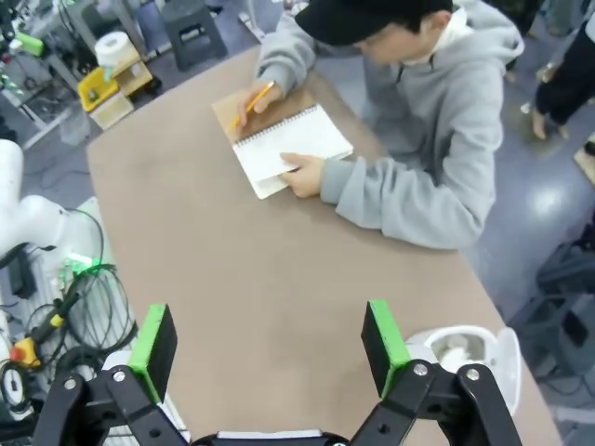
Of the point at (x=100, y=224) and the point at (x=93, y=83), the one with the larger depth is the point at (x=93, y=83).
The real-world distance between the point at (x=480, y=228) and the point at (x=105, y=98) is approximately 2.09 m.
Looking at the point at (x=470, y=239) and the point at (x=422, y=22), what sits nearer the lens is the point at (x=422, y=22).
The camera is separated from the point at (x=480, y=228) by 0.53 m.
